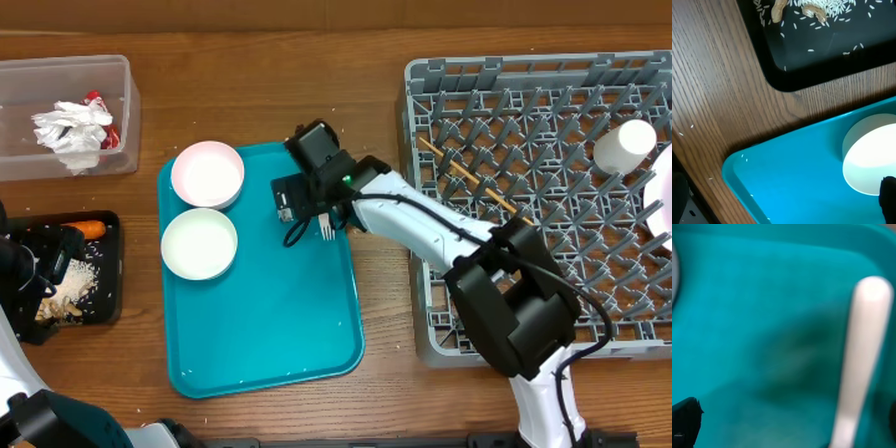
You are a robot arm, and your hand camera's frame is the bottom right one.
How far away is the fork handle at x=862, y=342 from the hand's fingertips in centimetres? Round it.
6 cm
